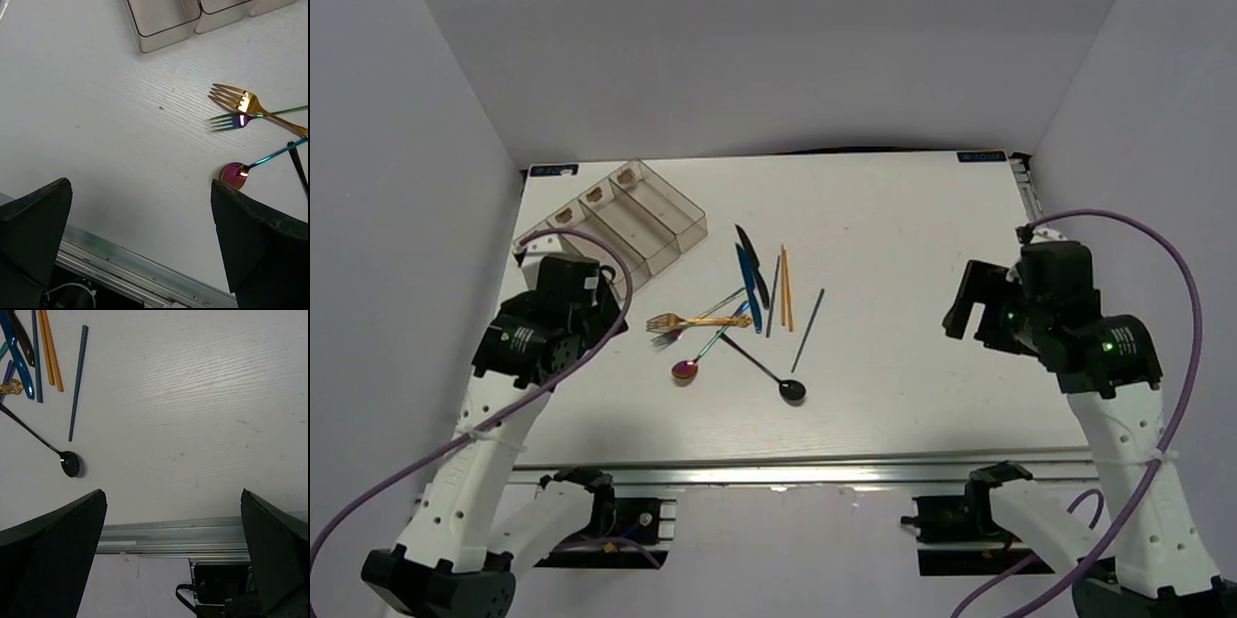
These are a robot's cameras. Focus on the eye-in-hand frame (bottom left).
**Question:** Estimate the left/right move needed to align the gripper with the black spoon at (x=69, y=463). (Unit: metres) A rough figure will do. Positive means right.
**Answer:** -0.19

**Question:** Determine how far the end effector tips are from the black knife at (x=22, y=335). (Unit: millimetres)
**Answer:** 445

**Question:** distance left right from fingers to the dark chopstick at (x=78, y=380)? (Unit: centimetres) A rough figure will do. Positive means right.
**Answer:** -17

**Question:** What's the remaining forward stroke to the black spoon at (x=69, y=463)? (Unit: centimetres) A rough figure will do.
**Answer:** 19

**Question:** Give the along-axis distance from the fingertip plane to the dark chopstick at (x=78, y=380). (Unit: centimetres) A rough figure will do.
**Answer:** 29

